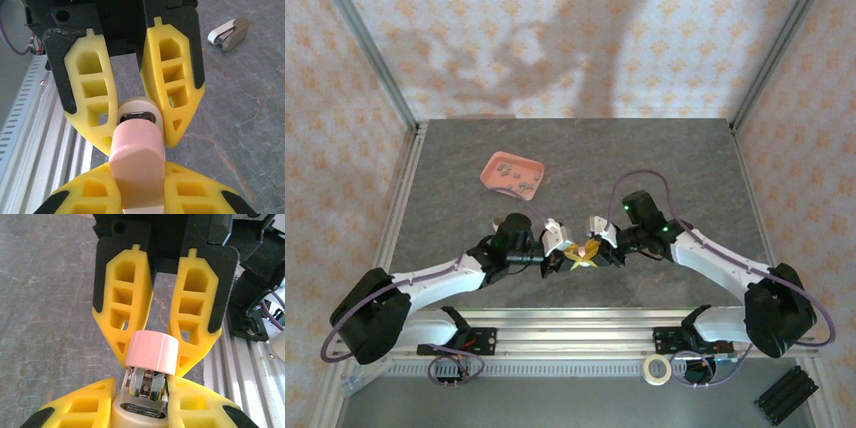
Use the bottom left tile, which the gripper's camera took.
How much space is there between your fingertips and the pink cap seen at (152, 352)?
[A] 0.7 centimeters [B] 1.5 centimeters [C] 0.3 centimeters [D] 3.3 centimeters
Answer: [D] 3.3 centimeters
